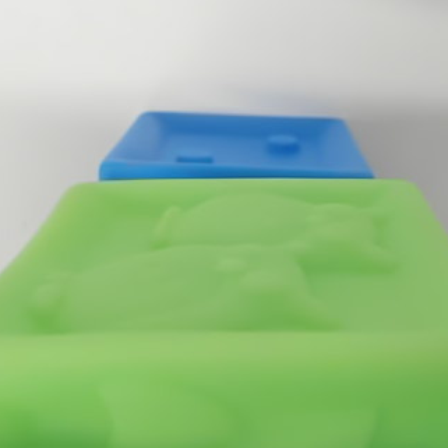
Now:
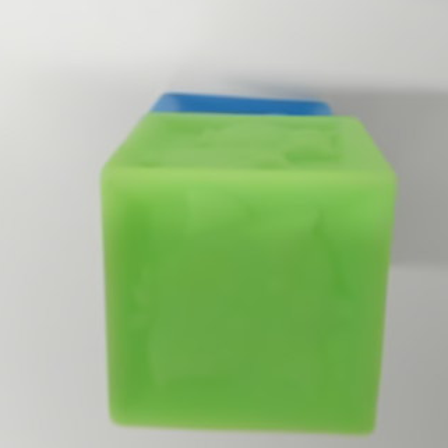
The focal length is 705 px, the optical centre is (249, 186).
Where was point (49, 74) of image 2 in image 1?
[2, 90]
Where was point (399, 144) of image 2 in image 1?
[432, 169]
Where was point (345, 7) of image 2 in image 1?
[365, 3]
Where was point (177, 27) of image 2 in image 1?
[159, 30]
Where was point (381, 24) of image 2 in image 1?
[410, 23]
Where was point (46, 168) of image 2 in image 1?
[2, 203]
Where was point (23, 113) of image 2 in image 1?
out of view
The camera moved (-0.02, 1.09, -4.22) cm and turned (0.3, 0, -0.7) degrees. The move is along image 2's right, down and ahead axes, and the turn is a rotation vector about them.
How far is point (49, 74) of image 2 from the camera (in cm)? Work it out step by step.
In image 1: (2, 90)
Lens distortion: small
Corrected for the turn = (2, 90) rotated by (-0.3, 0, 0.7) degrees = (3, 91)
Disparity in x = 3 - 49 = -46 px
Pixels from centre = 3 - 249 = -246 px
Depth = (focal length * move right - pixels from centre * move ahead) / disparity = (705 * (-0.02) - (-246) * (-4.22)) / (-46) = (-14.1 - 1038.12) / (-46) = -1052.22 / (-46) = 22.9 cm
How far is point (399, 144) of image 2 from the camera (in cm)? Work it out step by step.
In image 1: (432, 169)
Lens distortion: small
Corrected for the turn = (432, 169) rotated by (-0.3, 0, 0.7) degrees = (432, 175)
Disparity in x = 432 - 399 = 33 px
Pixels from centre = 432 - 249 = 183 px
Depth = (focal length * move right - pixels from centre * move ahead) / disparity = (705 * (-0.02) - 183 * (-4.22)) / 33 = (-14.1 - (-772.26)) / 33 = 758.16 / 33 = 23.0 cm
